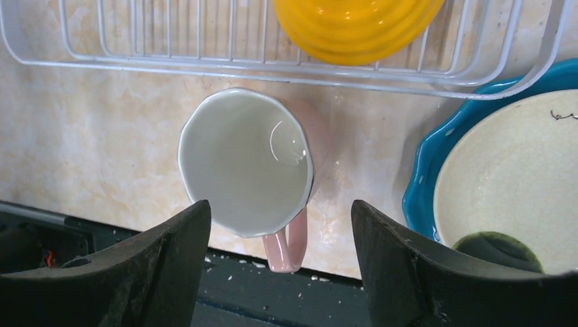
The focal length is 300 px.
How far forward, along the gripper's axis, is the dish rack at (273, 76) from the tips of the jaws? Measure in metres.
Around 0.150 m
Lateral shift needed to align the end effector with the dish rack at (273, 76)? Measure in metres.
Left by 0.010 m
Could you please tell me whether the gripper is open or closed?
It is open.
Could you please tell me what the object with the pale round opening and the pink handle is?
It is a pink mug with a whitish inside, seen from above.
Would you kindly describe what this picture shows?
Two dark gripper fingers reach over a counter with a pink mug, a white wire rack holding a yellow dish, and a blue wavy-edged container with a pale round item in it.
